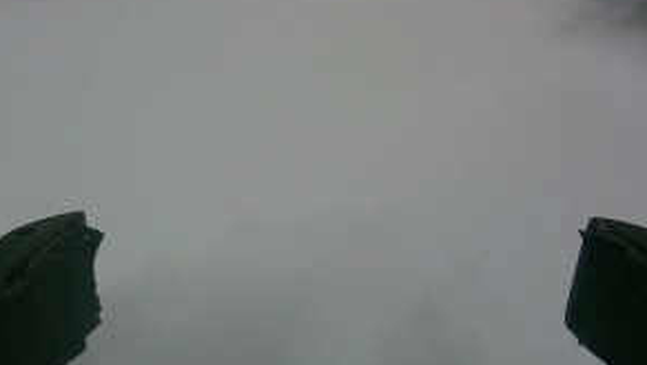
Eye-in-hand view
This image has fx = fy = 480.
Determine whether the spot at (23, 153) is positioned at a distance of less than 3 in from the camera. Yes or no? No.
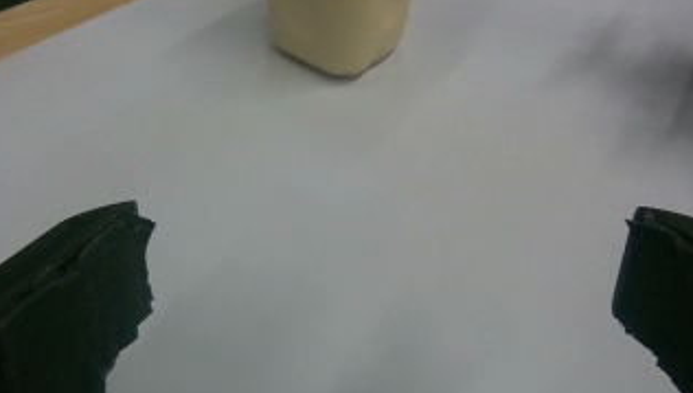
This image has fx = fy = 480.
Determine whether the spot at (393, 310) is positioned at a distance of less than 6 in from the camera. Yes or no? No.
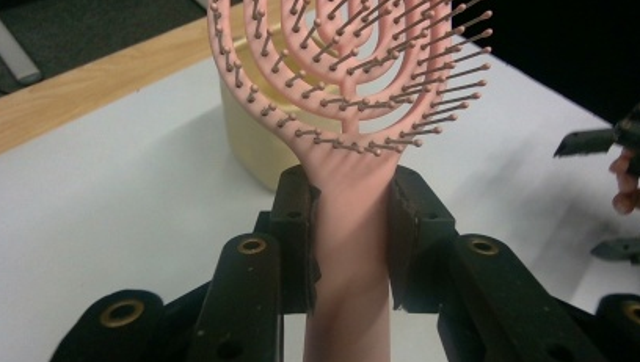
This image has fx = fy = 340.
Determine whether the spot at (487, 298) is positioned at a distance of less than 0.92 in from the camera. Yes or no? No.
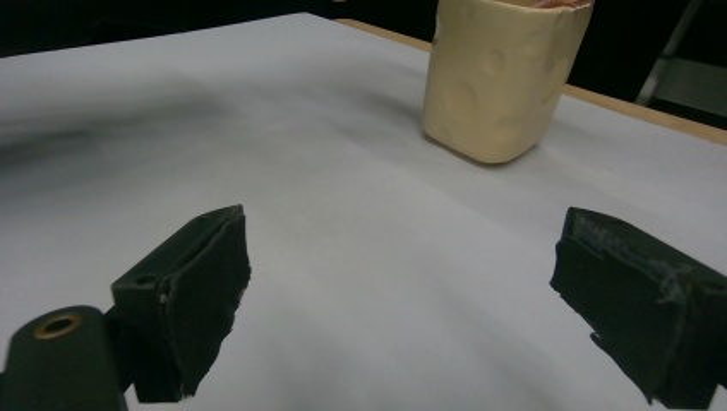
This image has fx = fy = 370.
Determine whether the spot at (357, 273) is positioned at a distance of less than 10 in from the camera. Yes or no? Yes.
